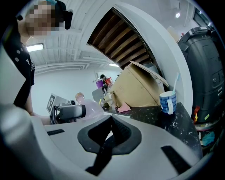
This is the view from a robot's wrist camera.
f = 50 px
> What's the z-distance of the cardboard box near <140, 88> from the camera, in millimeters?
309 mm
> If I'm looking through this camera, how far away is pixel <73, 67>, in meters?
2.10 m
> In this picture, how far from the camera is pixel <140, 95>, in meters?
0.33 m
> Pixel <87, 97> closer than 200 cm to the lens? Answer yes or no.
no
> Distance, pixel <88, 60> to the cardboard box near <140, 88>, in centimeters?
250 cm
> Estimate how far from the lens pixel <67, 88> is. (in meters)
1.92 m
